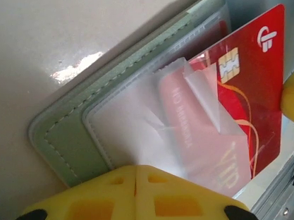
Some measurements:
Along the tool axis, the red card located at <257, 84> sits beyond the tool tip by 0.9 in.
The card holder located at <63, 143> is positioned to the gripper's left.
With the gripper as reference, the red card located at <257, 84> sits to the right.
